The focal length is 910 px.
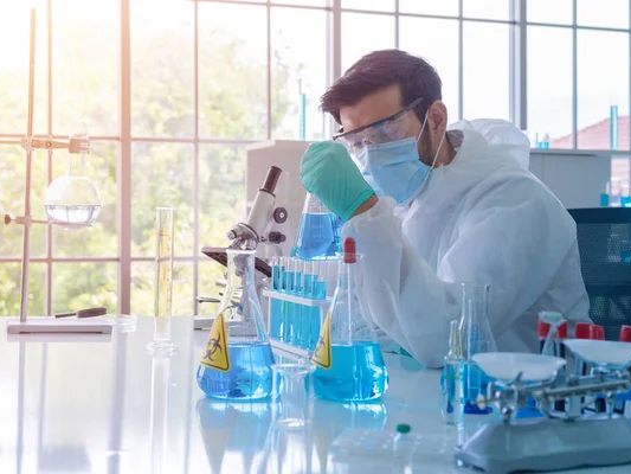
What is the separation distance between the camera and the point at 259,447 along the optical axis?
3.13 ft

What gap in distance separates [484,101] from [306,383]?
188 inches

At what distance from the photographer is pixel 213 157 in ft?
29.9

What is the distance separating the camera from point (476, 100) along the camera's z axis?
5.60 metres

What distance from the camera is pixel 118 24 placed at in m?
4.92

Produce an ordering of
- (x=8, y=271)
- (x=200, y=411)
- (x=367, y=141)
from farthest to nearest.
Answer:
(x=8, y=271)
(x=367, y=141)
(x=200, y=411)

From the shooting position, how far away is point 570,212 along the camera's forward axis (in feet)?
6.83

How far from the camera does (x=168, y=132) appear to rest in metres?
8.62

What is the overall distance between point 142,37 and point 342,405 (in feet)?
26.8

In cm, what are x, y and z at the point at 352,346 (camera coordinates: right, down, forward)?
(5, 14, 115)

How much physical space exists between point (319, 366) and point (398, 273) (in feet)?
1.39

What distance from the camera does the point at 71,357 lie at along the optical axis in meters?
1.63

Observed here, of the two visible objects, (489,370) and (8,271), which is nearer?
(489,370)

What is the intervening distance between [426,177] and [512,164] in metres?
0.18

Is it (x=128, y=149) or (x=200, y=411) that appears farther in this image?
(x=128, y=149)

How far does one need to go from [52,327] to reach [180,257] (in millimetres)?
3150

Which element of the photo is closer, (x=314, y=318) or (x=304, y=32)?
(x=314, y=318)

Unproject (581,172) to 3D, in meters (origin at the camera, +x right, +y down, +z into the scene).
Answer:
(1.42, -0.34, 4.83)

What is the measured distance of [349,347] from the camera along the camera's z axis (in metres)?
1.15

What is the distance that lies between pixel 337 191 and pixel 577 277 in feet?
1.92

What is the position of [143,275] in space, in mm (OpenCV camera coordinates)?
(-1501, 336, 7959)

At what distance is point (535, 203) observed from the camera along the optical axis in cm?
175

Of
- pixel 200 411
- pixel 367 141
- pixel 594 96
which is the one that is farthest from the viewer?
pixel 594 96
